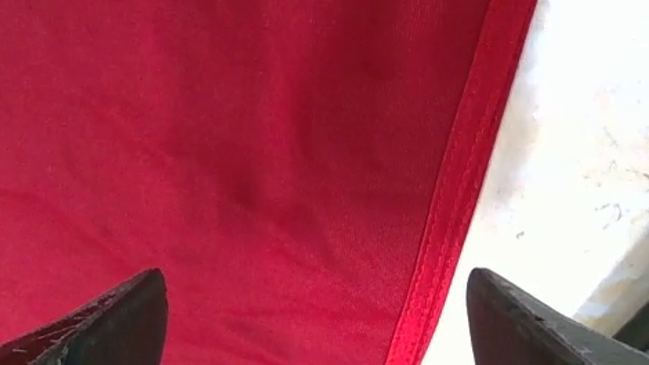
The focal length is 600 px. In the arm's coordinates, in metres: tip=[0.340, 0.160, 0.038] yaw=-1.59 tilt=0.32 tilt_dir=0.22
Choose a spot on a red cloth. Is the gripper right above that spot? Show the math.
Red cloth: at (113, 67)
Where the gripper would land: (322, 233)
Error right in the picture ~ -0.049 m
Error up in the picture ~ 0.047 m
Picture right, in the arm's axes = (cos(yaw), sin(yaw)) = (cos(-1.59), sin(-1.59)) = (-0.019, -1.000)
Picture up, in the arm's axes = (-sin(yaw), cos(yaw)) = (1.000, -0.019)
Move = error right * picture right + error up * picture up = -0.049 * (-0.019, -1.000) + 0.047 * (1.000, -0.019) = (0.048, 0.048) m
New position = tip + move = (0.340, 0.160) + (0.048, 0.048) = (0.388, 0.208) m
Length of the move = sqrt(0.048**2 + 0.048**2) = 0.068 m
Lined up (within 0.02 m)? 0.068 >= 0.02, so no
